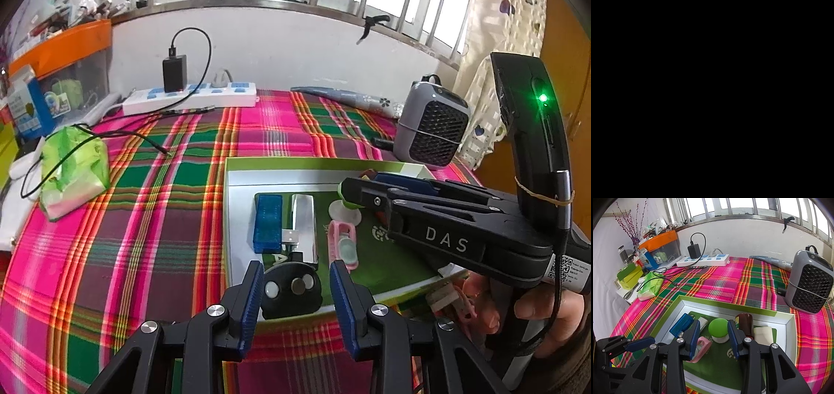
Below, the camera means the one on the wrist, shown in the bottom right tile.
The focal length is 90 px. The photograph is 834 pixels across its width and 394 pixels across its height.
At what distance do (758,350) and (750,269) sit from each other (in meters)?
0.293

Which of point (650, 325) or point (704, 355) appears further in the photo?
point (650, 325)

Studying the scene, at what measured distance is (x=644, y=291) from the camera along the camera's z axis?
0.257 m

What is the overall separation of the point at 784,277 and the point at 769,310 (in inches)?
8.13

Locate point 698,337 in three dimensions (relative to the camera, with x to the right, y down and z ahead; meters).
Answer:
(-0.017, 0.044, 0.098)

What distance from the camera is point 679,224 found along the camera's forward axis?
0.451 meters

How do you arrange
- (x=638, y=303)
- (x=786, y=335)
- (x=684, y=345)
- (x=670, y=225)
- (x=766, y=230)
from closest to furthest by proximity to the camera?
(x=684, y=345), (x=786, y=335), (x=638, y=303), (x=766, y=230), (x=670, y=225)

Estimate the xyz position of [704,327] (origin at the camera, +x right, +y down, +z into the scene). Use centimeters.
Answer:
(-1.6, 5.4, 17.0)

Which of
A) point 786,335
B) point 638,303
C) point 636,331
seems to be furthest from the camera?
point 638,303

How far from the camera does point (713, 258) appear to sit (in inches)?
13.86

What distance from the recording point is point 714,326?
0.137 m

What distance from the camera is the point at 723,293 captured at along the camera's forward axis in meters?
0.232

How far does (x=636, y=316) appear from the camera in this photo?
0.232m

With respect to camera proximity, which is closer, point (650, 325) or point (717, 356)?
point (717, 356)

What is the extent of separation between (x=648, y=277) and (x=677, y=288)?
0.161m

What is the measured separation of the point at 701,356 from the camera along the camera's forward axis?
0.130 meters

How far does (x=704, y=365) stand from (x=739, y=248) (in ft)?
1.800

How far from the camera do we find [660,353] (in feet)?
0.203

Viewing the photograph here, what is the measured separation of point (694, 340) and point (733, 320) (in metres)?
0.105

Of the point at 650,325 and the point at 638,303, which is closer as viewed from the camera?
the point at 650,325

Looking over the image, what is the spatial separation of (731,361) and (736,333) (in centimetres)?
6.9

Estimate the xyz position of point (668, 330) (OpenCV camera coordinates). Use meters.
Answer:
(-0.097, 0.068, 0.177)

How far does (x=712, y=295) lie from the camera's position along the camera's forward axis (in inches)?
9.21
